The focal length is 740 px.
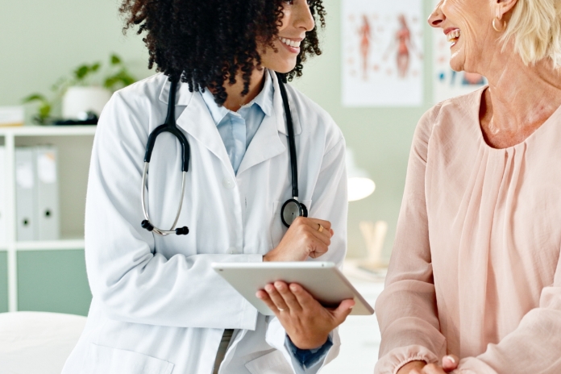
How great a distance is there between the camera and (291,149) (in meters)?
1.46

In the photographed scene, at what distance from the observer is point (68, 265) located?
2.78 meters

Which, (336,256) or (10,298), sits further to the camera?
(10,298)

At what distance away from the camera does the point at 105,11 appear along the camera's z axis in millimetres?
3014

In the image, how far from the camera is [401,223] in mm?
1428

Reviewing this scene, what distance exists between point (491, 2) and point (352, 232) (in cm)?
195

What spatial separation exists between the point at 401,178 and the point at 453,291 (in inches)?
73.8

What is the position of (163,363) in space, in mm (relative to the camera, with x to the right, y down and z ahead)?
(-208, 312, 1314)

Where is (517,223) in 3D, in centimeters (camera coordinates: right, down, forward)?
(40, 6, 123)

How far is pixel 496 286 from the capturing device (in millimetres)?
1258

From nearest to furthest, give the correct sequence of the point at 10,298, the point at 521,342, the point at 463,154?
the point at 521,342
the point at 463,154
the point at 10,298

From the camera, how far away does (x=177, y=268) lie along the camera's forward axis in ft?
4.36

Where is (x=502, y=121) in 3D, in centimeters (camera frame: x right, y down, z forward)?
(40, -12, 134)

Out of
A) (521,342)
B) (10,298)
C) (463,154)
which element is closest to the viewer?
(521,342)

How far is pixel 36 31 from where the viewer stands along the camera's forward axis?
299cm

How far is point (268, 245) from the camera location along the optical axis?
4.61 feet

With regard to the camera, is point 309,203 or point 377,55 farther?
point 377,55

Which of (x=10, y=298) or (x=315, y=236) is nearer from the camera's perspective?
(x=315, y=236)

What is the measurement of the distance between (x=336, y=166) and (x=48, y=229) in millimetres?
1606

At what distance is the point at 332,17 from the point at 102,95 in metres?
1.00

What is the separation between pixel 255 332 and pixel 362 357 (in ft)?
4.52

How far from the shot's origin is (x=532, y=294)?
1.22m
